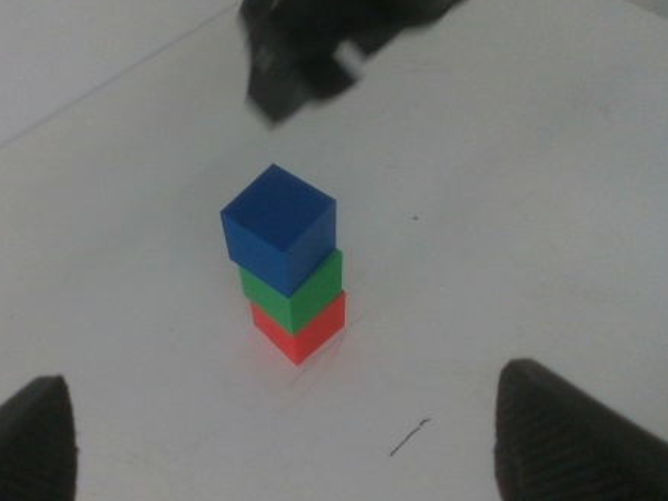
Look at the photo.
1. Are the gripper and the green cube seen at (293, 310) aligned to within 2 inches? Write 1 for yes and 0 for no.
0
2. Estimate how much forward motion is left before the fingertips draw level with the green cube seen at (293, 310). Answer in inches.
12.2 inches
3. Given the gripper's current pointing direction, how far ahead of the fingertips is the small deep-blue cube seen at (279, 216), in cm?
29.8 centimetres
